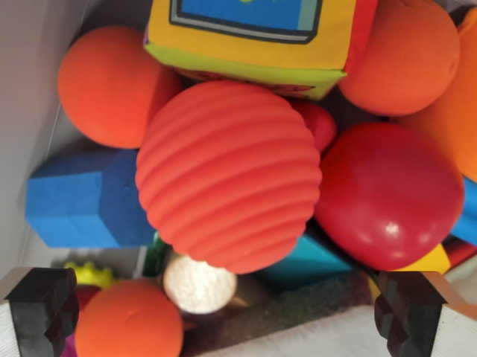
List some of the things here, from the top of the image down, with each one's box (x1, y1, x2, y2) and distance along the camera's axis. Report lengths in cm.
1. orange ball: [339, 0, 460, 116]; 17.2 cm
2. orange ball: [398, 8, 477, 181]; 20.5 cm
3. orange ball: [57, 26, 181, 148]; 17.1 cm
4. red ridged ball: [136, 81, 321, 274]; 13.0 cm
5. shiny red ball: [315, 123, 464, 270]; 17.9 cm
6. blue hexagonal block: [25, 149, 154, 248]; 18.1 cm
7. teal block: [256, 227, 354, 290]; 20.7 cm
8. yellow-green gear toy: [65, 262, 117, 289]; 25.0 cm
9. orange ball: [75, 280, 183, 357]; 19.9 cm

